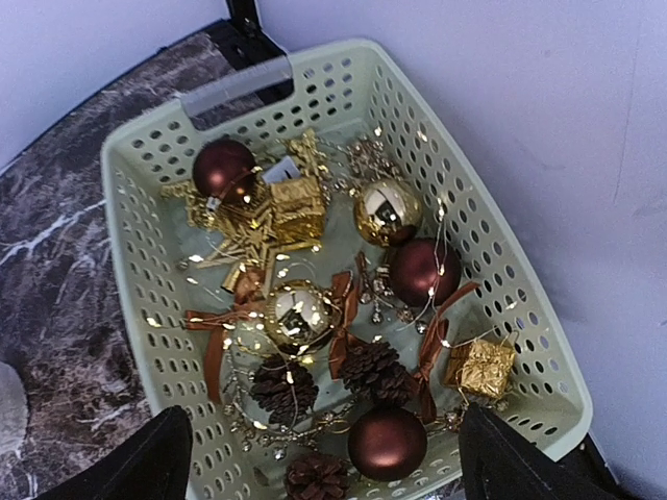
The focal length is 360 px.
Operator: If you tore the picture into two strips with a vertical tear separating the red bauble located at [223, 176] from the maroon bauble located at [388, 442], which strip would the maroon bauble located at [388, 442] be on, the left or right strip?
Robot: right
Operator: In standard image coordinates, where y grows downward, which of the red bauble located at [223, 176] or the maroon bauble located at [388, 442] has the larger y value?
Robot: the maroon bauble
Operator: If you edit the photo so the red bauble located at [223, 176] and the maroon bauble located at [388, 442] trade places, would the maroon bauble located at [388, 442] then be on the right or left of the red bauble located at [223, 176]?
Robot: left
